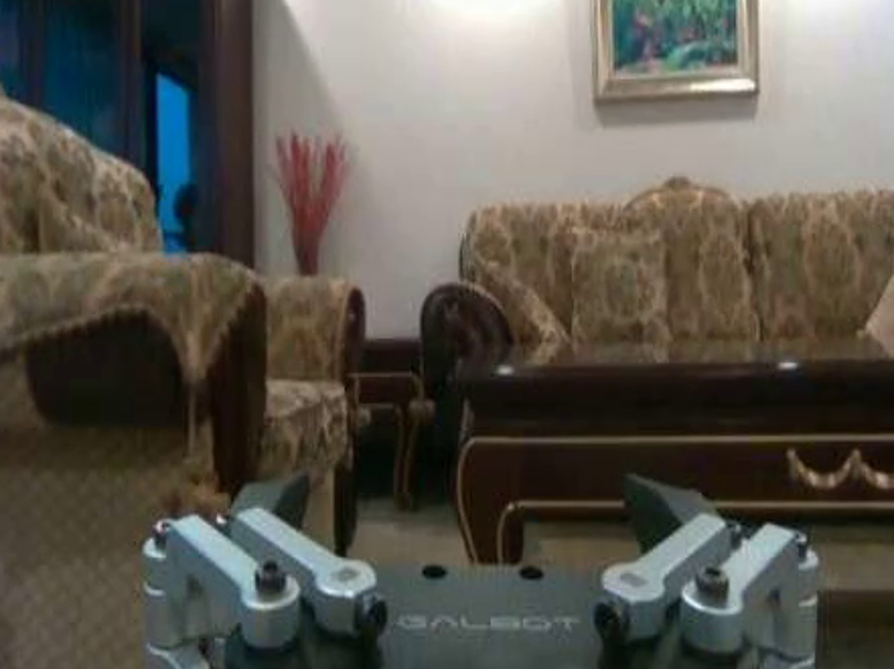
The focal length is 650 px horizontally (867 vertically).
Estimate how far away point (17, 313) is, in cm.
104.7
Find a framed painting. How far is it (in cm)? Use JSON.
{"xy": [674, 7], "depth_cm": 322.9}
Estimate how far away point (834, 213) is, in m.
2.822
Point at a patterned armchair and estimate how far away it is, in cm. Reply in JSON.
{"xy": [1, 449], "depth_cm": 115.9}
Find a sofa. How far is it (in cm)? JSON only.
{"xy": [730, 266], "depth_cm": 285.4}
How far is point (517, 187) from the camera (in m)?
3.295
